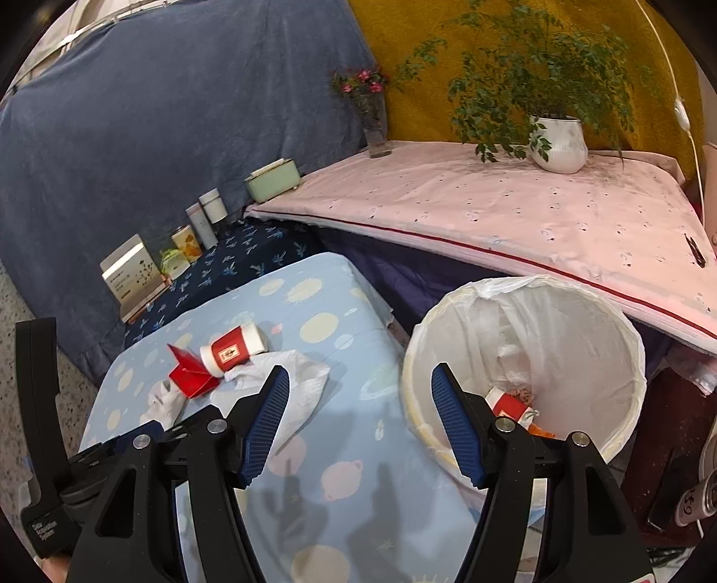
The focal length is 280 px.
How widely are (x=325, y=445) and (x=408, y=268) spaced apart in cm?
57.8

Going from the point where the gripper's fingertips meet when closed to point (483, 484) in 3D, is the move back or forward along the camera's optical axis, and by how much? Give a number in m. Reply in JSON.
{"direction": "back", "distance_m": 0.069}

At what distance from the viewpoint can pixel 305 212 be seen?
2.228ft

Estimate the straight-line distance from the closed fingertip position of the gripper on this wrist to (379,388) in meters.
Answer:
0.143

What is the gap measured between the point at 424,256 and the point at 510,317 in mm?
376

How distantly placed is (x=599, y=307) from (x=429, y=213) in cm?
30.3

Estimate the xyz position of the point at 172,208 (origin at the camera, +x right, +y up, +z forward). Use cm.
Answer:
(-72.1, 35.9, 84.7)

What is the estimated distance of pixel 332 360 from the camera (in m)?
0.310

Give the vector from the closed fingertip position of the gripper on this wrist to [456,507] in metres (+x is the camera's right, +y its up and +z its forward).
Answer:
(0.071, -0.118, 0.028)

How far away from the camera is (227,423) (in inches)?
2.86

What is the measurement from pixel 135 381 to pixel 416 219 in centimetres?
61.4

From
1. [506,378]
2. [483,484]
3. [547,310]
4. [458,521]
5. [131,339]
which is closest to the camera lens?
[483,484]

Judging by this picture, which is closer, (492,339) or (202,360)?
(202,360)

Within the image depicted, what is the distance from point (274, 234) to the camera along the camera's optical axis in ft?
2.751

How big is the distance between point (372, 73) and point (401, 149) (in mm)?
368

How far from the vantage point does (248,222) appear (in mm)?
1056

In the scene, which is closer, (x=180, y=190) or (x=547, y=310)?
(x=547, y=310)

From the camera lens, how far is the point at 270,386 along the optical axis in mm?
97

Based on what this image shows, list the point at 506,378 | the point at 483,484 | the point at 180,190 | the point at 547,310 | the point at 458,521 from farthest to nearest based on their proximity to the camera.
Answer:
1. the point at 180,190
2. the point at 506,378
3. the point at 547,310
4. the point at 458,521
5. the point at 483,484

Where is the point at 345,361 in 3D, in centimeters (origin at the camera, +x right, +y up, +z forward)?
(-1.6, -6.6, 30.3)

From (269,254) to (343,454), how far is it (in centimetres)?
71.6

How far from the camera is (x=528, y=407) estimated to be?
14.14 inches

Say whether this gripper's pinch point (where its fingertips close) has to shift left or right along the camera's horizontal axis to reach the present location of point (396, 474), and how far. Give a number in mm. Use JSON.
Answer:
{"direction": "right", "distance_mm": 28}

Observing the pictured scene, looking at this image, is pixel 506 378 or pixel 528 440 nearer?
pixel 528 440

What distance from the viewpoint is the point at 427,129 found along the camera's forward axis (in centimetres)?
99.6

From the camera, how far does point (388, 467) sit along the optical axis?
199mm

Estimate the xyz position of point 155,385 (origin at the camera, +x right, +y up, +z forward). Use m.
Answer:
(-0.349, -0.143, 0.364)
